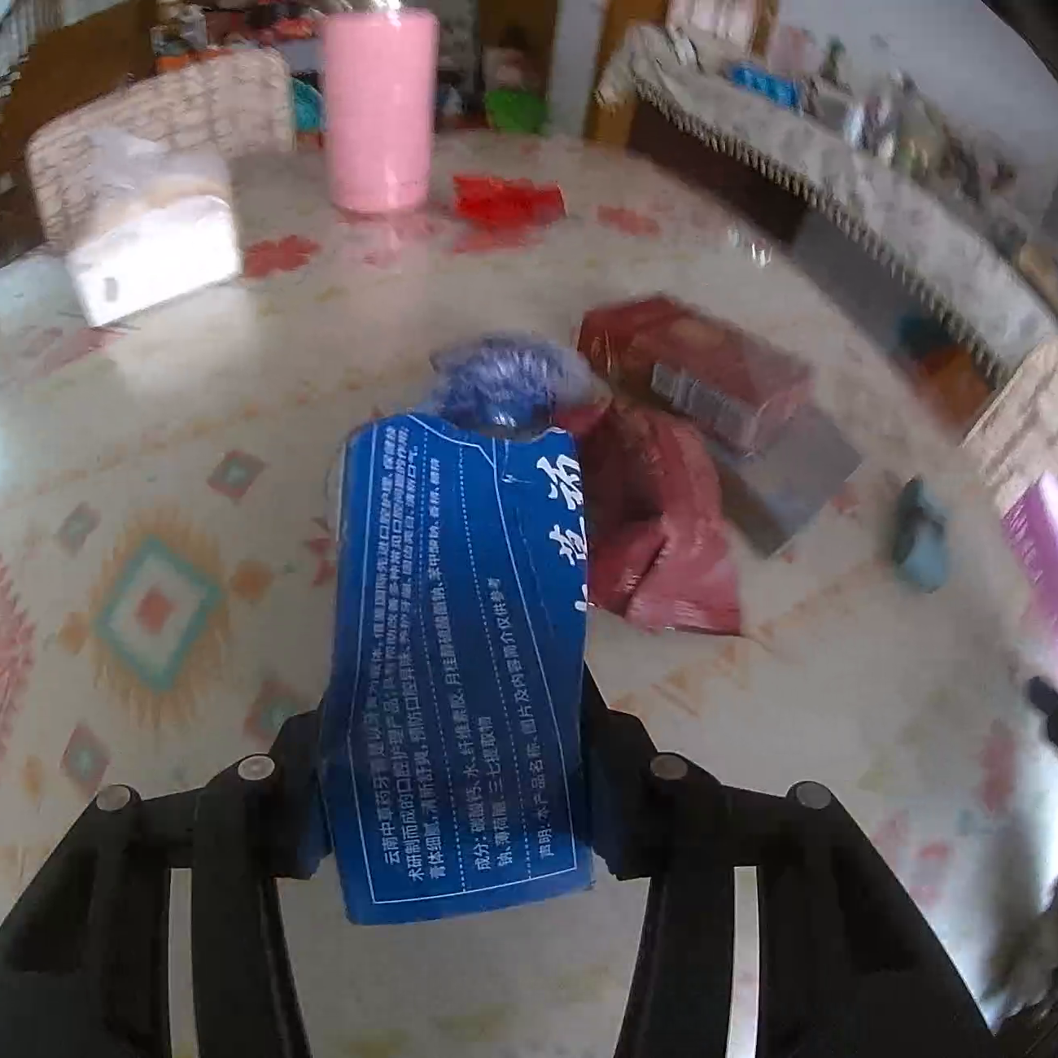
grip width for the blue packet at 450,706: 5cm
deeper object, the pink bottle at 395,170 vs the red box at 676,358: the pink bottle
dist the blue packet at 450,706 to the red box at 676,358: 15cm
